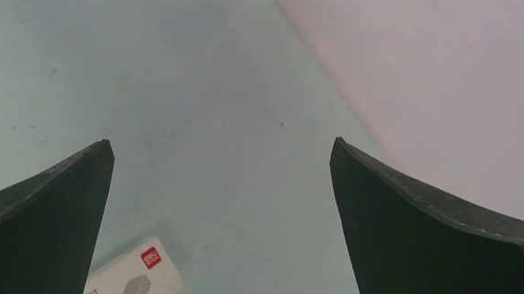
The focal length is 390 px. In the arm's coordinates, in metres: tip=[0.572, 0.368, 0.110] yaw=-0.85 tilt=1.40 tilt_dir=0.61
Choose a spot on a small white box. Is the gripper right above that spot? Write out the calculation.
Small white box: at (128, 287)
Spot straight below the gripper: (130, 199)
Offset right in the picture ~ -0.003 m
Offset up in the picture ~ -0.046 m
Picture right, in the arm's axes = (cos(yaw), sin(yaw)) = (cos(-0.85), sin(-0.85)) = (0.660, -0.751)
Picture up, in the arm's axes = (-sin(yaw), cos(yaw)) = (0.751, 0.660)
Move = offset right * picture right + offset up * picture up = -0.003 * (0.660, -0.751) + (-0.046) * (0.751, 0.660) = (-0.037, -0.028) m
New position = tip + move = (0.572, 0.368) + (-0.037, -0.028) = (0.535, 0.340) m
Length of the move = sqrt((-0.037)**2 + (-0.028)**2) = 0.046 m
Lined up (within 0.02 m)? 0.046 >= 0.02, so no
